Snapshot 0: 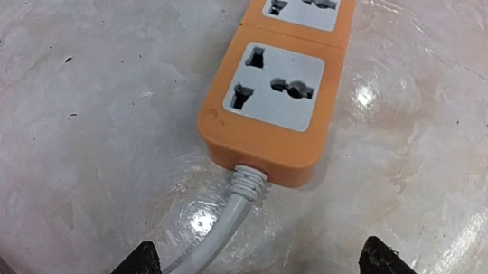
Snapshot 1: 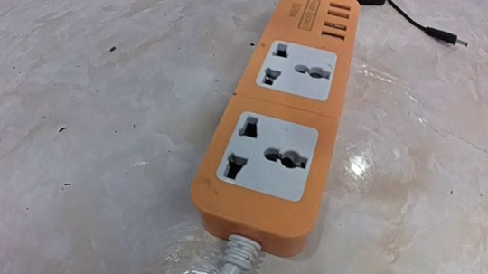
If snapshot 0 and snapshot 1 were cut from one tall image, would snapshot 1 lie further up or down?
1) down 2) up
2
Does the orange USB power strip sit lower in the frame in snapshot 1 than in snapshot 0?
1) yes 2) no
1
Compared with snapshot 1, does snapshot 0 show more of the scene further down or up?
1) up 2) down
2
